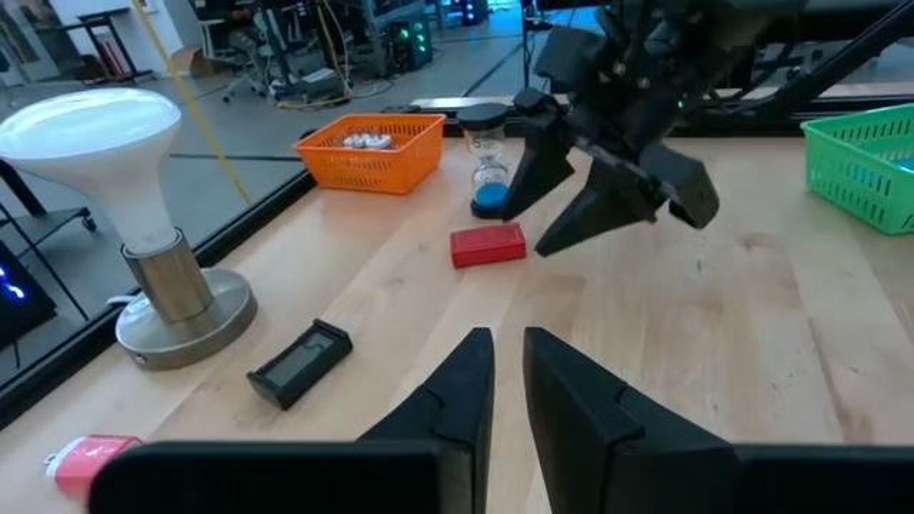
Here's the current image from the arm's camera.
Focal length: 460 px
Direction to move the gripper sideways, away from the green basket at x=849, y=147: left.
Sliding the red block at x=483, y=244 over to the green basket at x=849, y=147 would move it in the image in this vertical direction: up.
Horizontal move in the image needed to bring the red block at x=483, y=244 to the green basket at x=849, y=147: right.
